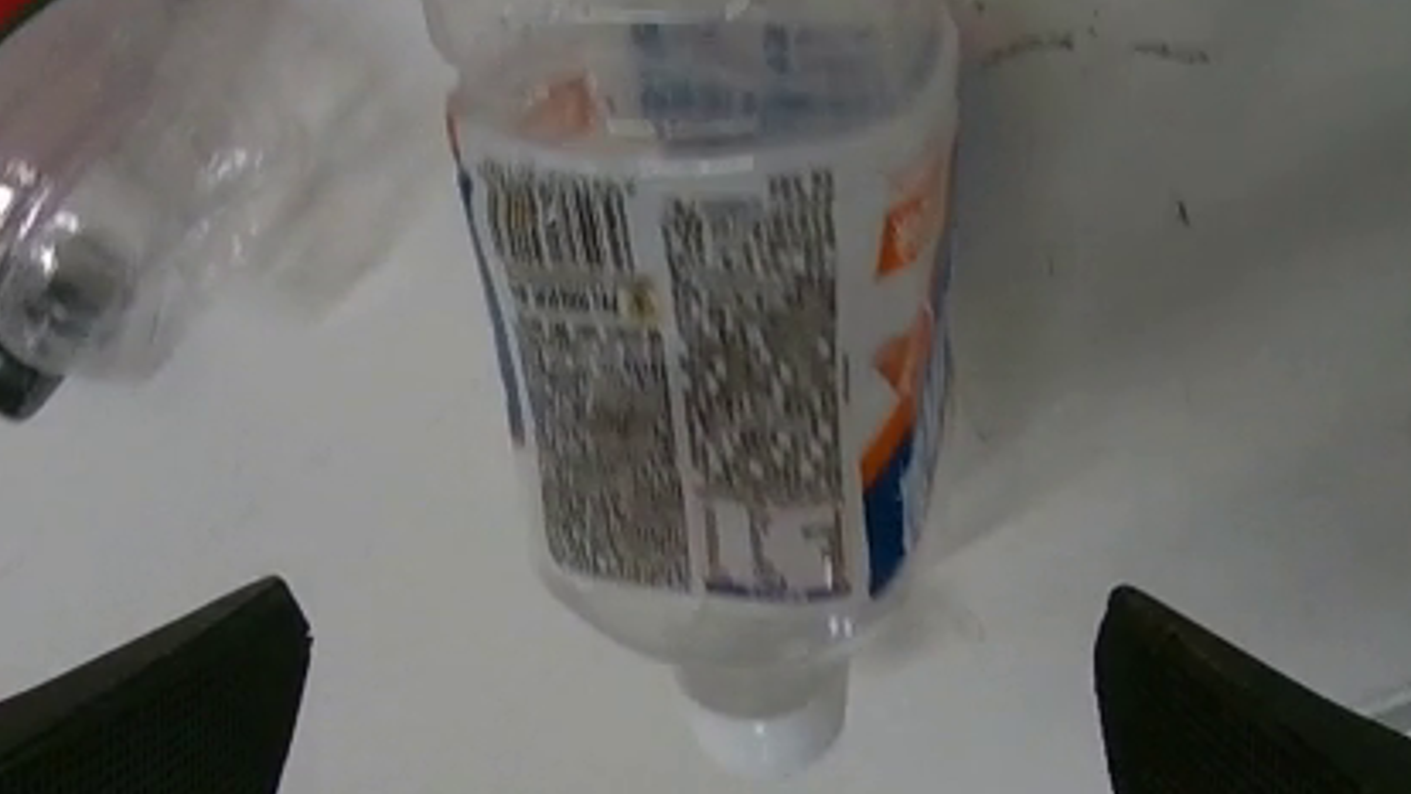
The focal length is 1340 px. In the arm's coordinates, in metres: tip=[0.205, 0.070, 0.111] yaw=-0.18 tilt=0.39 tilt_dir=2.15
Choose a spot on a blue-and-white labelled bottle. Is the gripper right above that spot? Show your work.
Blue-and-white labelled bottle: at (720, 379)
Spot straight below the gripper: (784, 441)
Error right in the picture ≈ -0.009 m
Error up in the picture ≈ 0.009 m
Picture right, in the arm's axes = (cos(yaw), sin(yaw)) = (cos(-0.18), sin(-0.18)) = (0.984, -0.179)
Picture up, in the arm's axes = (-sin(yaw), cos(yaw)) = (0.179, 0.984)
Move = error right × picture right + error up × picture up = -0.009 × (0.984, -0.179) + 0.009 × (0.179, 0.984) = (-0.007, 0.010) m
Target = tip + move = (0.205, 0.070) + (-0.007, 0.010) = (0.198, 0.080) m
Distance to move = √((-0.007)² + 0.010²) = 0.012 m
Lined up (within 0.02 m)? 0.012 < 0.02, so yes
